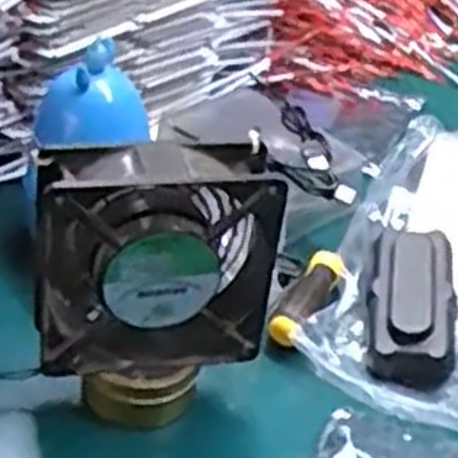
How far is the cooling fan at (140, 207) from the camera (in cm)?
50.6
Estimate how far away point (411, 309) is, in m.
0.578
